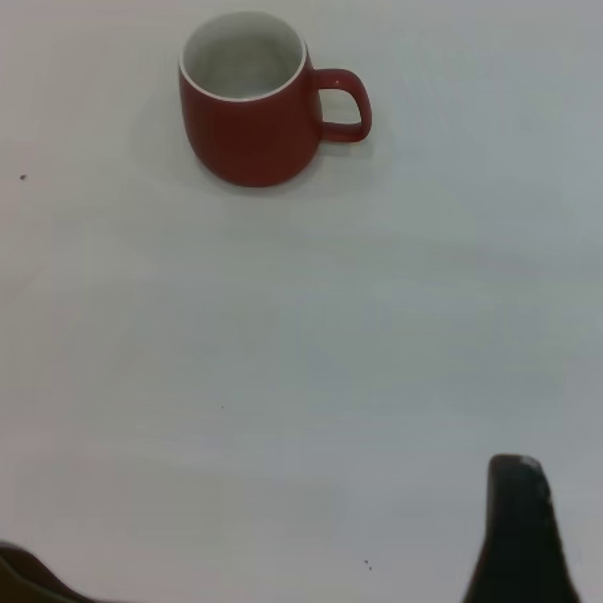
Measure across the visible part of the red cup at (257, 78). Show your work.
Actual size ≈ 11.1 cm
Edges: (223, 15), (305, 167)
Size in the image = √((305 - 223)² + (167 - 15)²) = 173 px
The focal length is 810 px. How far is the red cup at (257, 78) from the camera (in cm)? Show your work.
Depth = focal length × actual size / size in the image = 810 × 11.1 / 173 = 52.0 cm
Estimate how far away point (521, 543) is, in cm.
9.8
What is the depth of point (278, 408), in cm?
48.7
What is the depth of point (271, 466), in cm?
47.1
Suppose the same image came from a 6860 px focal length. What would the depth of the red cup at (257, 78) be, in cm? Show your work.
Depth = focal length × actual size / size in the image = 6860 × 11.1 / 173 = 440.2 cm
